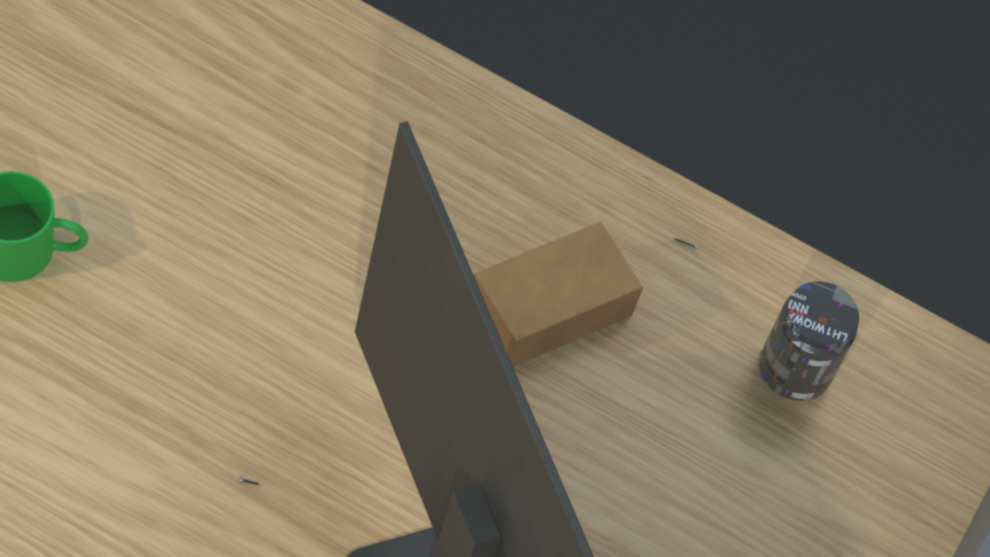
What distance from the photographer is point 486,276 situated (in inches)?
108.78

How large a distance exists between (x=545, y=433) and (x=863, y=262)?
4.184 ft

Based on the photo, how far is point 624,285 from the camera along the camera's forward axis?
9.132 ft

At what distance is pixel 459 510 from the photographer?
2.380m

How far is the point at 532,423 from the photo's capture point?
7.294 ft

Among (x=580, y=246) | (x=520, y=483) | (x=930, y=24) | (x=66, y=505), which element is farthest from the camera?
(x=930, y=24)

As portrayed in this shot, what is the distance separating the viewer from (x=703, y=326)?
2845 millimetres

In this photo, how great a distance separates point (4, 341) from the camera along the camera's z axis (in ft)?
8.889

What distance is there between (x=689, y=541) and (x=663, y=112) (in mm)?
1389

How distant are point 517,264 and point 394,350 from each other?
26.4 cm

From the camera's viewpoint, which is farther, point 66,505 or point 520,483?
point 66,505

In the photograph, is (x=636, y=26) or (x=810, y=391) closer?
(x=810, y=391)

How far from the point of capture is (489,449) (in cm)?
234.2

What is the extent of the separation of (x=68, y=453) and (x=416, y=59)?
62.2 cm

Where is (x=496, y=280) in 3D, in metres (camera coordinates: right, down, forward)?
(0.002, 0.002, 2.763)

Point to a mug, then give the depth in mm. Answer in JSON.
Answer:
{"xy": [30, 227], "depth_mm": 2777}

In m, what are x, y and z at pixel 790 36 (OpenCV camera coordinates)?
(0.456, -0.374, 4.107)

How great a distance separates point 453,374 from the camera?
239.0cm
